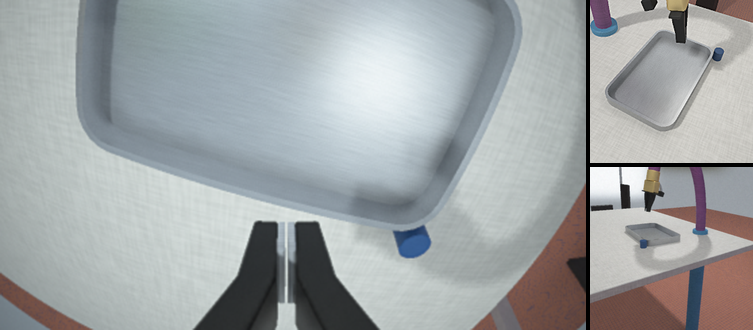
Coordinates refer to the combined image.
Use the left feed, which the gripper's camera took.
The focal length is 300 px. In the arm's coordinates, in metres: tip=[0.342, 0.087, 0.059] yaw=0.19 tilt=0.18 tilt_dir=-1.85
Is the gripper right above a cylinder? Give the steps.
Cylinder: pixel (412, 242)
Where the gripper would land: (301, 110)
Offset right in the image ≈ 0.099 m
Offset up in the image ≈ -0.104 m
Image right, in the arm's axes = (cos(yaw), sin(yaw)) = (cos(0.19), sin(0.19)) = (0.982, 0.189)
Image up, in the arm's axes = (-sin(yaw), cos(yaw)) = (-0.189, 0.982)
Move = offset right × image right + offset up × image up = 0.099 × (0.982, 0.189) + (-0.104) × (-0.189, 0.982) = (0.117, -0.083) m
Target = tip + move = (0.342, 0.087) + (0.117, -0.083) = (0.459, 0.004) m
Distance to move = √(0.117² + (-0.083)²) = 0.143 m
Lined up (within 0.02 m)? 0.143 ≥ 0.02, so no
